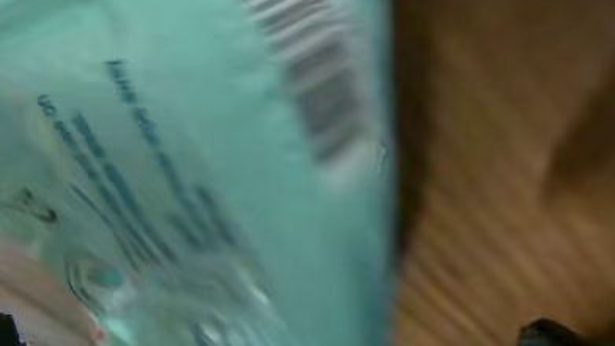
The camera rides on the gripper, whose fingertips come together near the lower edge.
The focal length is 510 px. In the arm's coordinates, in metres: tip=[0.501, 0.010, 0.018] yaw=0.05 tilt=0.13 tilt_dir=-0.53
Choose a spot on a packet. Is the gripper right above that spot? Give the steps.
Packet: at (178, 38)
Going straight down, the gripper lands at: (262, 345)
Gap right in the picture ≈ -0.011 m
Gap up in the picture ≈ 0.060 m
Picture right, in the arm's axes = (cos(yaw), sin(yaw)) = (cos(0.05), sin(0.05)) = (0.999, 0.050)
Picture up, in the arm's axes = (-sin(yaw), cos(yaw)) = (-0.050, 0.999)
Move = gap right * picture right + gap up * picture up = -0.011 * (0.999, 0.050) + 0.060 * (-0.050, 0.999) = (-0.014, 0.059) m
Target = tip + move = (0.501, 0.010) + (-0.014, 0.059) = (0.487, 0.069) m
Distance to move = sqrt((-0.014)^2 + 0.059^2) = 0.061 m
Lined up (within 0.02 m)? 0.061 >= 0.02, so no
